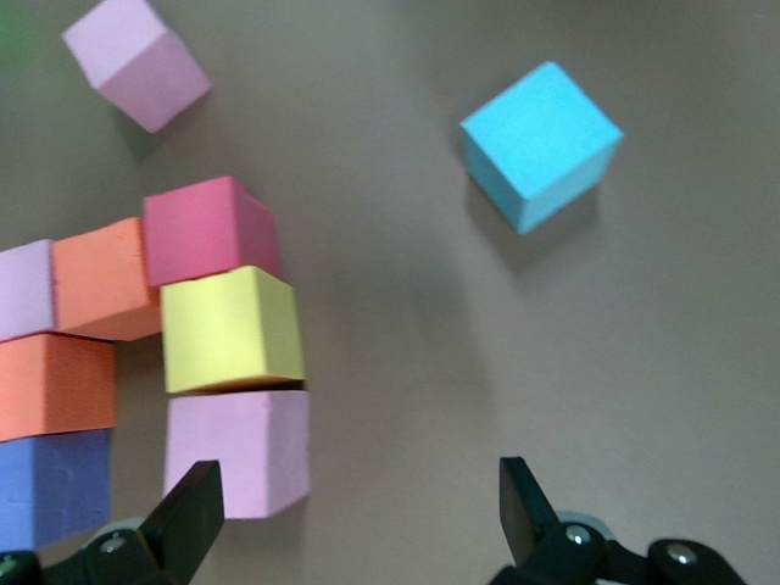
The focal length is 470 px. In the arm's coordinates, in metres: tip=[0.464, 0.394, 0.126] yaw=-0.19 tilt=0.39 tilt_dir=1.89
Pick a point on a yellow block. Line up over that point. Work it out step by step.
Yellow block: at (232, 335)
Spot straight below the gripper: (415, 437)
Gap right in the picture ≈ -0.093 m
Gap up in the picture ≈ 0.059 m
Picture right, in the arm's axes = (cos(yaw), sin(yaw)) = (cos(-0.19), sin(-0.19)) = (0.982, -0.189)
Picture up, in the arm's axes = (-sin(yaw), cos(yaw)) = (0.189, 0.982)
Move = gap right × picture right + gap up × picture up = -0.093 × (0.982, -0.189) + 0.059 × (0.189, 0.982) = (-0.080, 0.076) m
Goal = tip + move = (0.464, 0.394) + (-0.080, 0.076) = (0.384, 0.470) m
Distance to move = √((-0.080)² + 0.076²) = 0.110 m
Lined up to begin with (within 0.02 m)? 0.110 ≥ 0.02, so no
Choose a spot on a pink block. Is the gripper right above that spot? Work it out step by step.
Pink block: at (256, 432)
Spot straight below the gripper: (415, 437)
Gap right in the picture ≈ -0.076 m
Gap up in the picture ≈ 0.007 m
Picture right, in the arm's axes = (cos(yaw), sin(yaw)) = (cos(-0.19), sin(-0.19)) = (0.982, -0.189)
Picture up, in the arm's axes = (-sin(yaw), cos(yaw)) = (0.189, 0.982)
Move = gap right × picture right + gap up × picture up = -0.076 × (0.982, -0.189) + 0.007 × (0.189, 0.982) = (-0.073, 0.021) m
Goal = tip + move = (0.464, 0.394) + (-0.073, 0.021) = (0.391, 0.415) m
Distance to move = √((-0.073)² + 0.021²) = 0.076 m
Lined up (within 0.02 m)? 0.076 ≥ 0.02, so no
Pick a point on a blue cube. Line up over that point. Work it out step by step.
Blue cube: at (53, 474)
Spot straight below the gripper: (415, 437)
Gap right in the picture ≈ -0.216 m
Gap up in the picture ≈ -0.018 m
Picture right, in the arm's axes = (cos(yaw), sin(yaw)) = (cos(-0.19), sin(-0.19)) = (0.982, -0.189)
Picture up, in the arm's axes = (-sin(yaw), cos(yaw)) = (0.189, 0.982)
Move = gap right × picture right + gap up × picture up = -0.216 × (0.982, -0.189) + (-0.018) × (0.189, 0.982) = (-0.216, 0.023) m
Goal = tip + move = (0.464, 0.394) + (-0.216, 0.023) = (0.248, 0.417) m
Distance to move = √((-0.216)² + 0.023²) = 0.217 m
Lined up to begin with (within 0.02 m)? 0.217 ≥ 0.02, so no
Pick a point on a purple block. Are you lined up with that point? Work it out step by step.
Purple block: at (26, 265)
Spot straight below the gripper: (415, 437)
Gap right in the picture ≈ -0.238 m
Gap up in the picture ≈ 0.110 m
Picture right, in the arm's axes = (cos(yaw), sin(yaw)) = (cos(-0.19), sin(-0.19)) = (0.982, -0.189)
Picture up, in the arm's axes = (-sin(yaw), cos(yaw)) = (0.189, 0.982)
Move = gap right × picture right + gap up × picture up = -0.238 × (0.982, -0.189) + 0.110 × (0.189, 0.982) = (-0.213, 0.153) m
Goal = tip + move = (0.464, 0.394) + (-0.213, 0.153) = (0.251, 0.547) m
Distance to move = √((-0.213)² + 0.153²) = 0.262 m
Lined up (within 0.02 m)? 0.262 ≥ 0.02, so no
